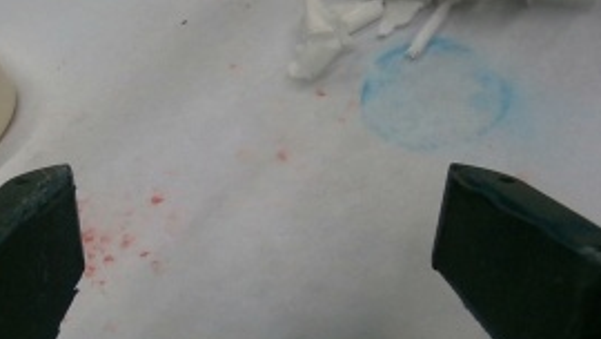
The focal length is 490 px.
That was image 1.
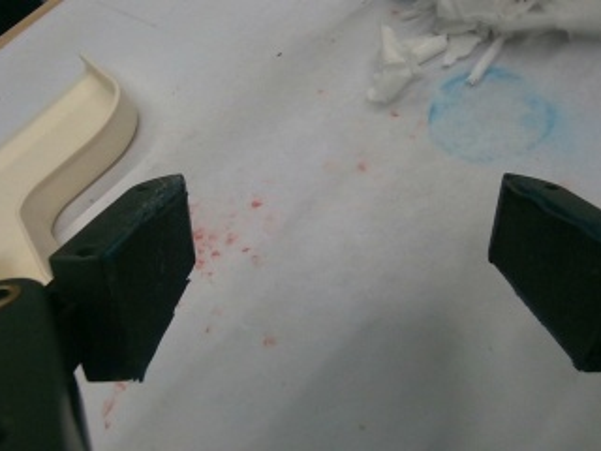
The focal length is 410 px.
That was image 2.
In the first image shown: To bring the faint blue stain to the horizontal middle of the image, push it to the left.
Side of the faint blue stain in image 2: right.
